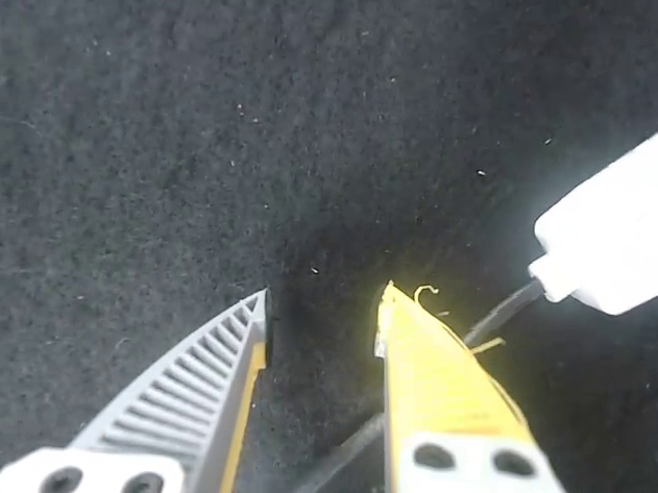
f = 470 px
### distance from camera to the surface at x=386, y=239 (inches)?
5.1 in

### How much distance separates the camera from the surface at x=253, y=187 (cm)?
12.6 cm

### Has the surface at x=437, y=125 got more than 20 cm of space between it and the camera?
no

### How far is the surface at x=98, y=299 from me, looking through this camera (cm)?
12.9 cm

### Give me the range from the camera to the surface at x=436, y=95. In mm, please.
124 mm

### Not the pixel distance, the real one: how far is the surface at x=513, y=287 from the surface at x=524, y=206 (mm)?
22 mm

